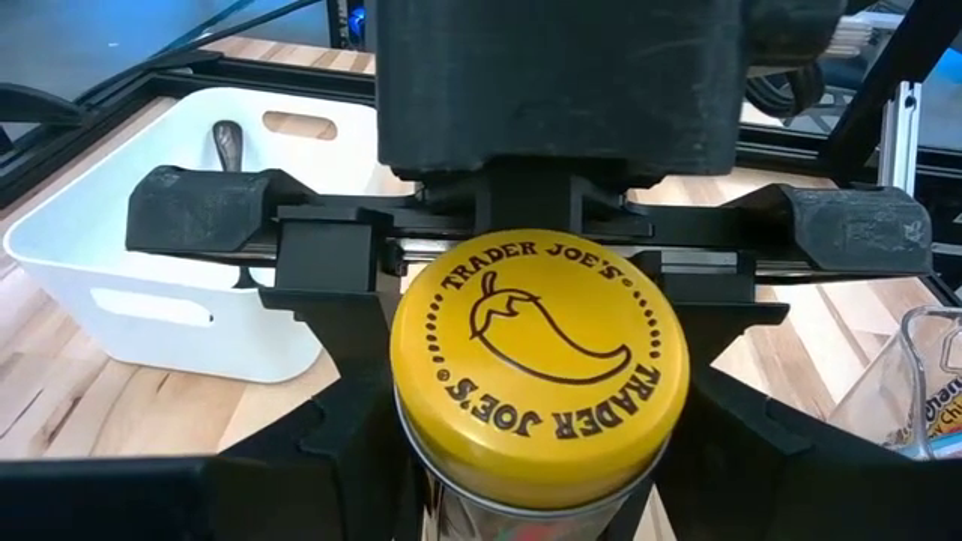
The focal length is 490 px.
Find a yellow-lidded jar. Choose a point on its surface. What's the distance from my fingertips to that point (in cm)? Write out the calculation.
Where the fingertips would meet: at (529, 360), depth ≈ 11.0 cm
Yellow-lidded jar: at (537, 368), depth ≈ 7.2 cm
Ahead = object depth − fingertip depth = 7.2 − 11.0 = -3.8 cm
Right of the fingertips ≈ -0.2 cm
Down from the fingertips ≈ -0.5 cm
Straight-line distance = √(ahead² + right² + down²) = √((-3.8)² + (-0.2)² + (-0.5)²) = 3.8 cm
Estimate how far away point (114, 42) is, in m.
2.59
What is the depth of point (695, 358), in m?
0.12
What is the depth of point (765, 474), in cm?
6.2
